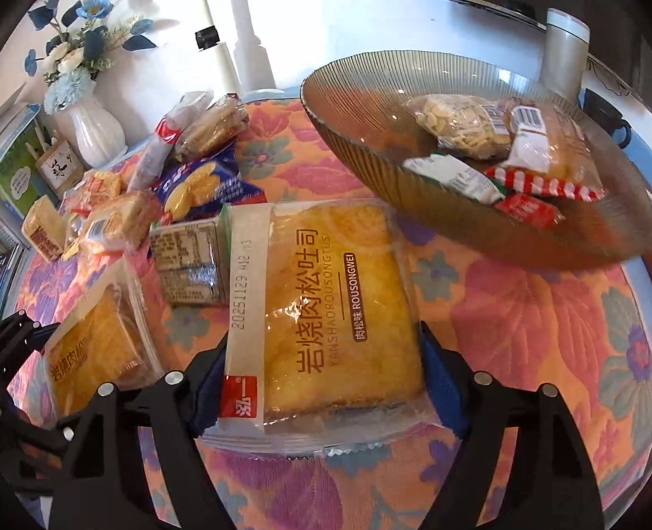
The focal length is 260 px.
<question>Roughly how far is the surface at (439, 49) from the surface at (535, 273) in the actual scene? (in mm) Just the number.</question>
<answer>433</answer>
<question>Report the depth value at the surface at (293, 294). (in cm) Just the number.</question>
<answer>10.4</answer>
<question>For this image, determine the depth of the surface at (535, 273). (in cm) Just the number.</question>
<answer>12.4</answer>
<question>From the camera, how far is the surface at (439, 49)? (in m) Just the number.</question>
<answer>0.305</answer>
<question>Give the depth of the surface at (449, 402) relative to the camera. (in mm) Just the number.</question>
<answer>70</answer>
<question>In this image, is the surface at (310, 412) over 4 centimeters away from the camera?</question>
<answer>yep</answer>
